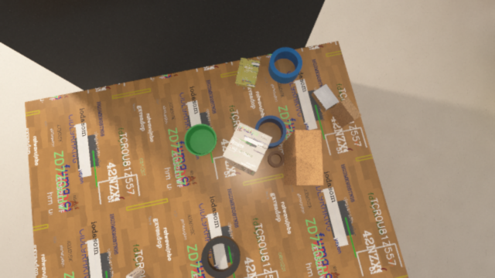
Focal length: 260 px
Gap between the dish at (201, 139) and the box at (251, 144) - 6.2 cm
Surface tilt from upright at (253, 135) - 90 degrees
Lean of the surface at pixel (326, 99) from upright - 90 degrees
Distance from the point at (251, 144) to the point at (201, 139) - 29.9 cm
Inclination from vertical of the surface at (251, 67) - 90 degrees
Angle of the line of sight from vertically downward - 10 degrees
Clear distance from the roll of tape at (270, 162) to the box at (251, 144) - 1.6 cm
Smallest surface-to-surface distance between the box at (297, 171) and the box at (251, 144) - 6.0 cm
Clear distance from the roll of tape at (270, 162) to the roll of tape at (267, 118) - 1.1 cm
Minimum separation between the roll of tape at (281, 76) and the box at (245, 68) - 3.1 cm
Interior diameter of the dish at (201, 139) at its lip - 9.0 cm
